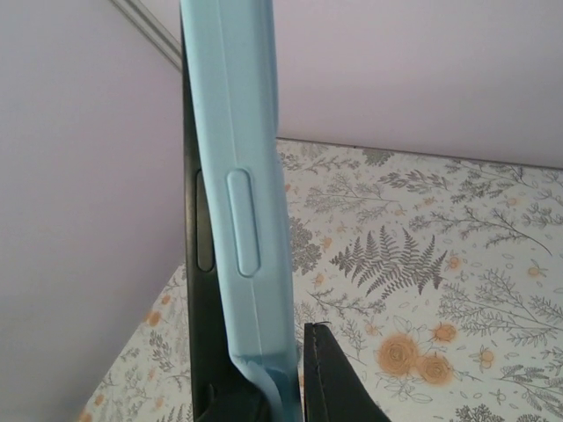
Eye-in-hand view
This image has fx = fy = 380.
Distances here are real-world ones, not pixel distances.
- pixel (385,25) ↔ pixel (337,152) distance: 29 centimeters
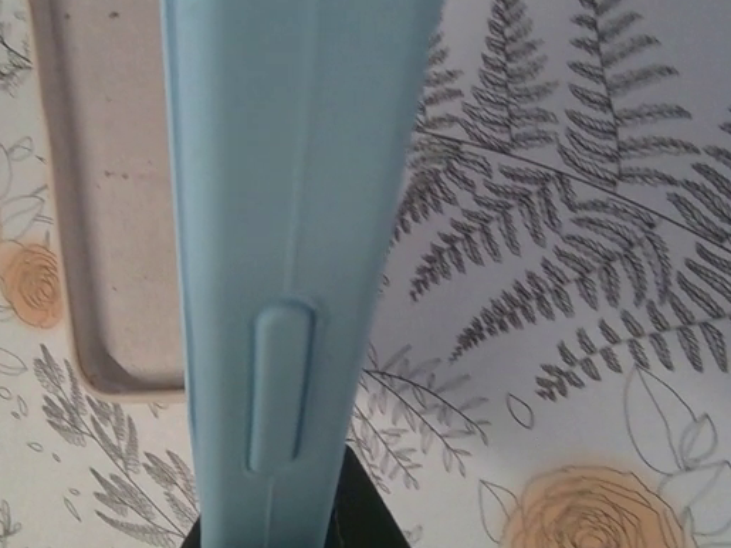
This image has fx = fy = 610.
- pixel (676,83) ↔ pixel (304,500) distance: 13 centimeters
